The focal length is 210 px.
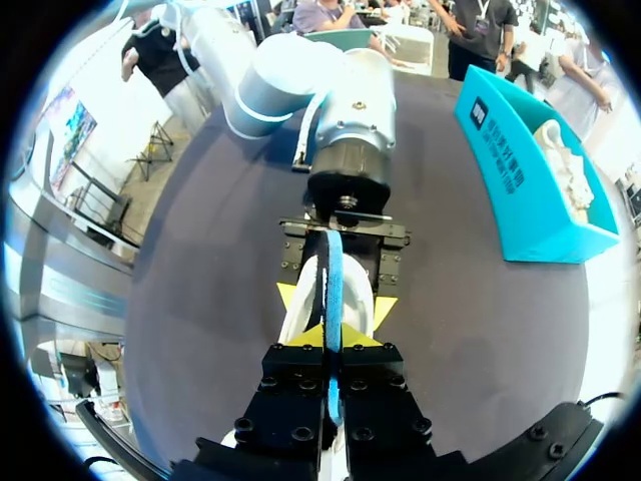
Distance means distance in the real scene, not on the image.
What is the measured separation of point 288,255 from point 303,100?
19.0cm

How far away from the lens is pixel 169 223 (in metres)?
0.304

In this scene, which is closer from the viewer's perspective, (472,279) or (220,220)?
(472,279)

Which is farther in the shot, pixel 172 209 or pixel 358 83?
pixel 172 209

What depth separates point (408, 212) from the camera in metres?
0.275

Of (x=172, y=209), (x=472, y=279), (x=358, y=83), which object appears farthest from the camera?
(x=172, y=209)

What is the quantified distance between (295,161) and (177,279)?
25.3 centimetres

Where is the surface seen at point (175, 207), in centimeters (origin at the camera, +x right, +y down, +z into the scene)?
(-30.4, -7.3, 31.5)

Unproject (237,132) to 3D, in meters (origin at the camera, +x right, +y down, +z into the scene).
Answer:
(-0.151, -0.177, 0.270)

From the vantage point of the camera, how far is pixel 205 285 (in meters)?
0.256

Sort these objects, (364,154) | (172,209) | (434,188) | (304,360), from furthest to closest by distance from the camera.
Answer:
1. (172,209)
2. (434,188)
3. (364,154)
4. (304,360)

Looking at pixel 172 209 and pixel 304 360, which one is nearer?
pixel 304 360

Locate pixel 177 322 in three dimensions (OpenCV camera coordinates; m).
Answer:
(-0.235, 0.114, 0.237)

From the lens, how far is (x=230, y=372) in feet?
0.694

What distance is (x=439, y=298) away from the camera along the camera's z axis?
23.1cm

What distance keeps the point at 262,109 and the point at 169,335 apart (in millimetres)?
353

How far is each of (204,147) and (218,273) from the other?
1.019 feet

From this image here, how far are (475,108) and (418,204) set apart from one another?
0.251 m

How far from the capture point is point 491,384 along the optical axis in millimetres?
178

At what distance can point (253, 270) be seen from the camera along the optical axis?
10.24 inches

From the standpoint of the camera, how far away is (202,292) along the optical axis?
0.252m

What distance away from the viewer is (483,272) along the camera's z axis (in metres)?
0.236
